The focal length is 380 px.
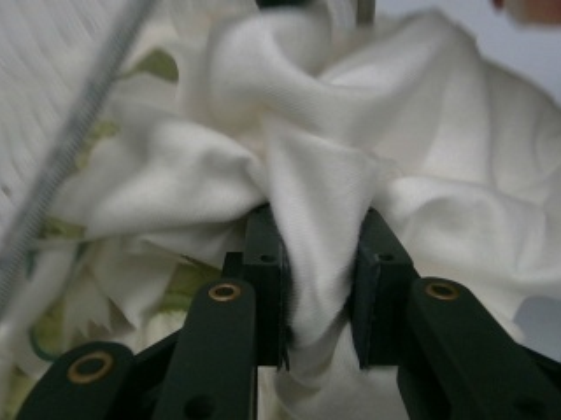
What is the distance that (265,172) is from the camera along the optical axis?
97mm

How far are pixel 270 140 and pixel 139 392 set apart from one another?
0.208 ft

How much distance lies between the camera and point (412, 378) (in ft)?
0.235

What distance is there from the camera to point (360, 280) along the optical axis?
0.082m

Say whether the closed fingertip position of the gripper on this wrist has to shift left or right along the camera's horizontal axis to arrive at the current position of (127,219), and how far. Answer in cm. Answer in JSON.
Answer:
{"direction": "left", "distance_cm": 4.7}

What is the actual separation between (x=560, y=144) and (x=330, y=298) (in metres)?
0.094

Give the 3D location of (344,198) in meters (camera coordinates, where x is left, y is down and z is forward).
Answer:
(-0.015, -0.003, 0.091)

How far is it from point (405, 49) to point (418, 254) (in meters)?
0.055

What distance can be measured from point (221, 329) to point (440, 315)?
36mm

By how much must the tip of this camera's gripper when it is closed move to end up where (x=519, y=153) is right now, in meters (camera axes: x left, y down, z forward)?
(-0.070, -0.026, 0.009)

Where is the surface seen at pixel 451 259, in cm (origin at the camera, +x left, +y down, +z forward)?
(-4.5, 1.3, 10.2)

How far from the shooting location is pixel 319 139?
0.096 m

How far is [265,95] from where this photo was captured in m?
0.095

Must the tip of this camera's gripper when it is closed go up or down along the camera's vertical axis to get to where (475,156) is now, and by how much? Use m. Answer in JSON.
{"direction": "up", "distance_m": 0.023}

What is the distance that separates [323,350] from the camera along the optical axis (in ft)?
0.286

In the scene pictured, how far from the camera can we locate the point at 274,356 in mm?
80

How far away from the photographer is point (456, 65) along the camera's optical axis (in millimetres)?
112

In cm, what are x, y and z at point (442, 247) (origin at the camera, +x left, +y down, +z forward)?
(-4.3, 1.0, 10.2)

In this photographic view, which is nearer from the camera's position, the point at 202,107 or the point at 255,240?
the point at 255,240

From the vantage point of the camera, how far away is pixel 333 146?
95 millimetres

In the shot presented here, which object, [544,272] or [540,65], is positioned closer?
[544,272]

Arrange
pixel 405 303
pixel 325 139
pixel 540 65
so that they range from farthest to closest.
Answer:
pixel 540 65 > pixel 325 139 > pixel 405 303

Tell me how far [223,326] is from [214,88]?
0.065 meters

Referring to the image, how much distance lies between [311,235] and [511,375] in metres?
0.046

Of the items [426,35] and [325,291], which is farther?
[426,35]

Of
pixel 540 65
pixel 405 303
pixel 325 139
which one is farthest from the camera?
pixel 540 65

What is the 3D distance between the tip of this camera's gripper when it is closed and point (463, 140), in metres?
0.056
